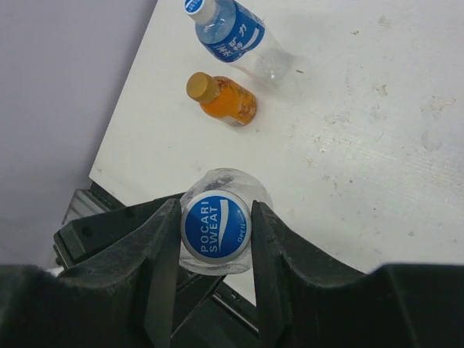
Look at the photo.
Under the rule 'ignore the blue-labelled bottle located at (x=235, y=37) unless it is the nearer of it and the blue-and-white bottle cap located at (x=216, y=225) to the lens', is the blue-labelled bottle located at (x=235, y=37) ignored?
Answer: yes
Someone mistakenly called the smaller of these two the bigger one. Which did they call bigger, the blue-labelled bottle located at (x=235, y=37) or the gold cap located at (x=203, y=85)?
Answer: the gold cap
The left gripper takes the gold cap located at (x=203, y=85) and the right gripper takes the blue-labelled bottle located at (x=235, y=37), both held across their width. Which gripper is opened further, left arm or right arm?
Answer: right arm
With view-space z negative in front of the camera, would the blue-and-white bottle cap located at (x=216, y=225) or the blue-labelled bottle located at (x=235, y=37) have a z of greater magnitude? Answer the blue-labelled bottle located at (x=235, y=37) or the blue-and-white bottle cap located at (x=216, y=225).
Answer: the blue-labelled bottle
